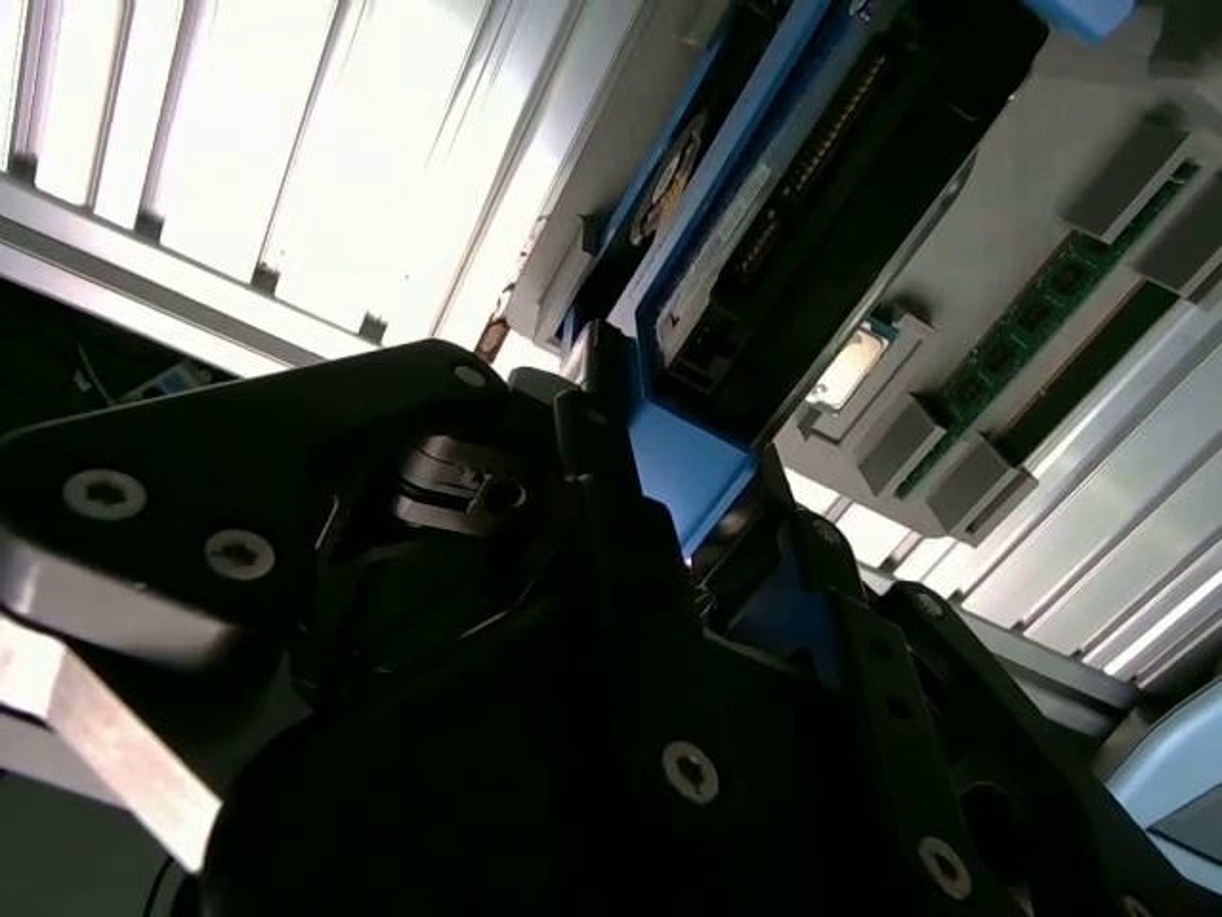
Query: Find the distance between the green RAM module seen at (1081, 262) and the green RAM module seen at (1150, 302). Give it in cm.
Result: 3.9 cm
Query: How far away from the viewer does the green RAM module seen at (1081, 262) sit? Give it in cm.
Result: 24.3 cm
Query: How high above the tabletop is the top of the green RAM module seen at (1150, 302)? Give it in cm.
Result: 1.8 cm
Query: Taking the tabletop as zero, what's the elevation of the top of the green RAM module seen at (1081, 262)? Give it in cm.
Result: 3.1 cm
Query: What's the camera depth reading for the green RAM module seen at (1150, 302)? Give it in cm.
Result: 25.9 cm
